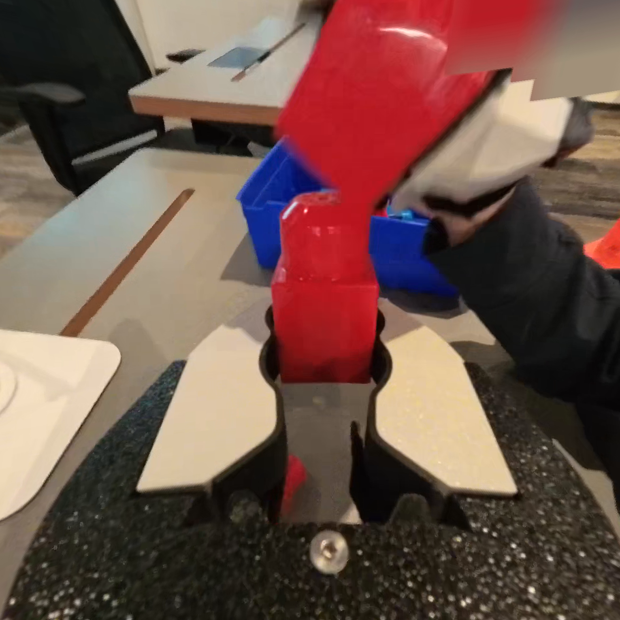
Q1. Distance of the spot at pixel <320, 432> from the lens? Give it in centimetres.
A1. 28.8

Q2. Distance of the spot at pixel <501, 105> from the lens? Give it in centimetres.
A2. 7.3

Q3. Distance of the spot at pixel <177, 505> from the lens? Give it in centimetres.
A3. 5.9

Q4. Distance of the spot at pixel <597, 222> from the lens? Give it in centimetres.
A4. 178.2

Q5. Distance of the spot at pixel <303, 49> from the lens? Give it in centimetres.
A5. 100.9

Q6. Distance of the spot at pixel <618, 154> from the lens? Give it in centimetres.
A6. 245.8

